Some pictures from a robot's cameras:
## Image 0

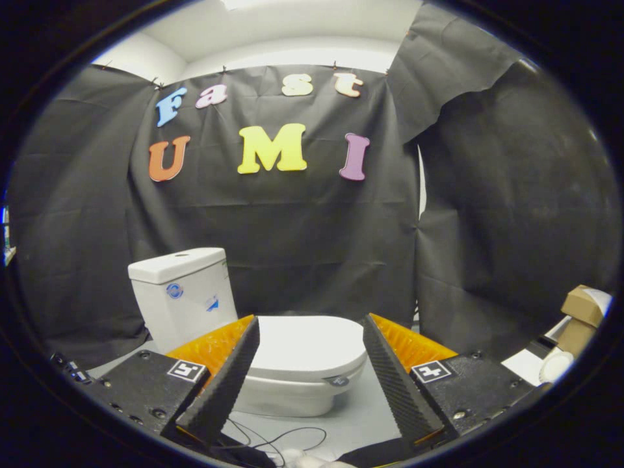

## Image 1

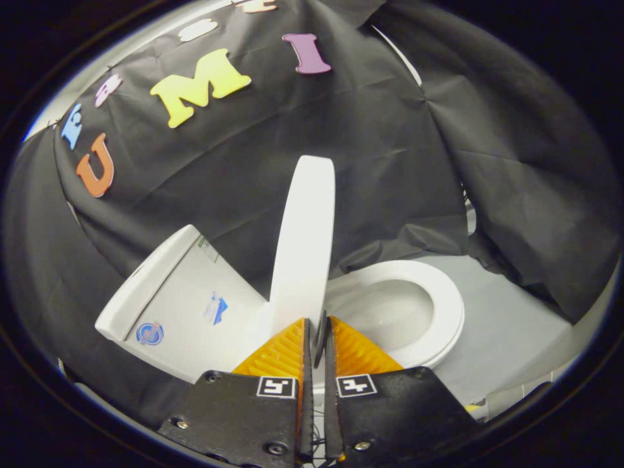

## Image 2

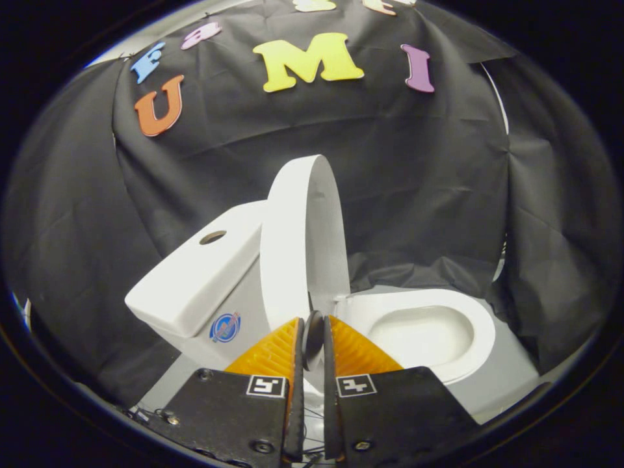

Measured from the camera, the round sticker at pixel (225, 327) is 0.210 metres away.
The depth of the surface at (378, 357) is 0.081 metres.
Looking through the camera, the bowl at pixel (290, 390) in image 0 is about 0.381 metres away.
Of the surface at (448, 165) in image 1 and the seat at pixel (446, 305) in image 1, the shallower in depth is the seat at pixel (446, 305) in image 1.
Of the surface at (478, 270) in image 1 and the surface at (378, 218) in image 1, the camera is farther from the surface at (378, 218) in image 1.
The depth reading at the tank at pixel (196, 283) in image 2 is 0.192 metres.
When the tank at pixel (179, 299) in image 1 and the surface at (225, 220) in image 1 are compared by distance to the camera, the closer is the tank at pixel (179, 299) in image 1.
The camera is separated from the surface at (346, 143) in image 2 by 0.777 metres.
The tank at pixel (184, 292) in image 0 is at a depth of 0.441 metres.
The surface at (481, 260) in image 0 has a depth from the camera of 0.577 metres.
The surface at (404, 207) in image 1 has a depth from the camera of 0.954 metres.
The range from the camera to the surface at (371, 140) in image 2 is 0.765 metres.
